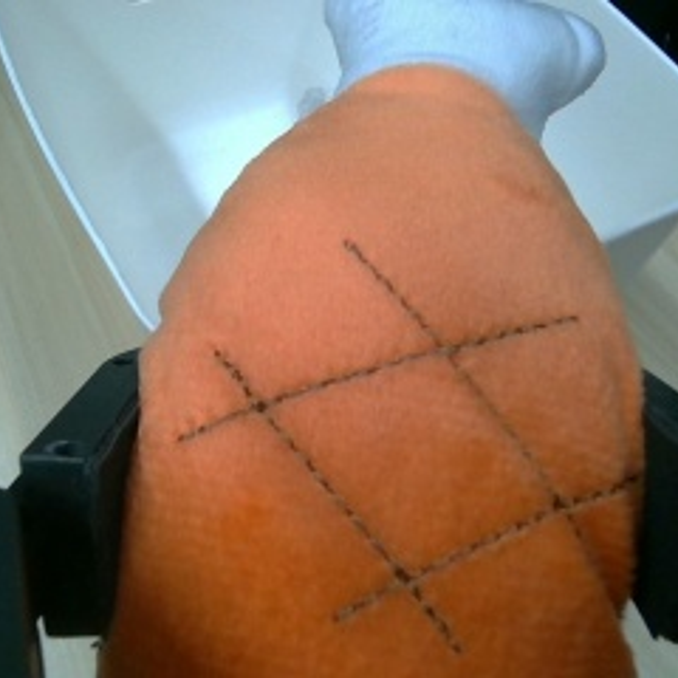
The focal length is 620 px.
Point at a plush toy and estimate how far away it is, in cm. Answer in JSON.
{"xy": [385, 495], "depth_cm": 6.5}
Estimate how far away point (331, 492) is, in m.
0.066
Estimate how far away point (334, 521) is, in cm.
6.5
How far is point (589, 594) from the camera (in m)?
0.065
